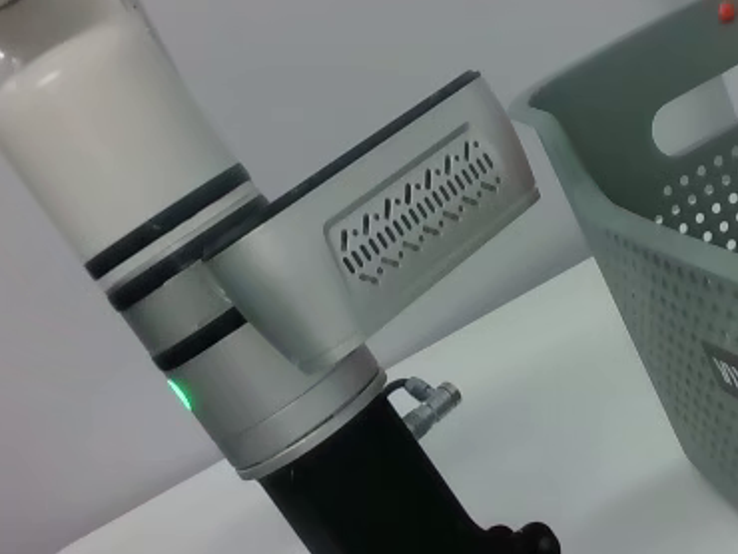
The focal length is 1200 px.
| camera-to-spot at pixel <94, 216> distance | 15.0 inches |
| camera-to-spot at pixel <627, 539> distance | 21.2 inches |
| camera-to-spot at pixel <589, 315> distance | 30.0 inches |
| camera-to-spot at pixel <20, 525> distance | 33.4 inches |
